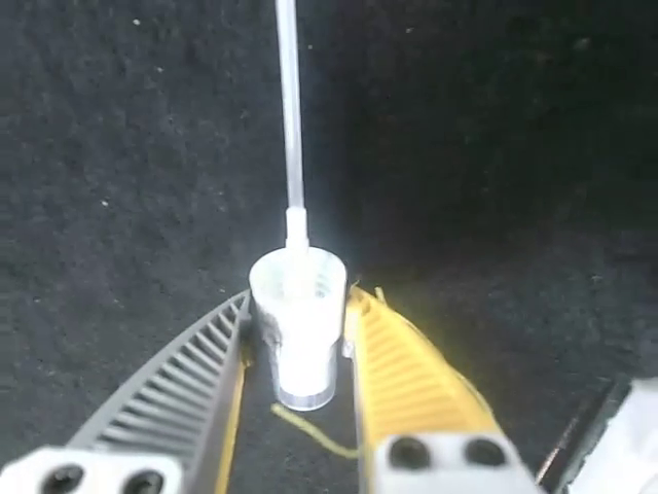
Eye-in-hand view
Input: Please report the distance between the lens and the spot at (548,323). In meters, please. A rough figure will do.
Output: I'd say 0.13 m.
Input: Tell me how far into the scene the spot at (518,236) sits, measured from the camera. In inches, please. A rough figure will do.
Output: About 5 in.
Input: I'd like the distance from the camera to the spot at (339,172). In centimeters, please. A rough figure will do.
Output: I'd estimate 12 cm.
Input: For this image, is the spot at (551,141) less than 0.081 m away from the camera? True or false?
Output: False.
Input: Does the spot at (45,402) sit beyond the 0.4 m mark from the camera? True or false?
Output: False.
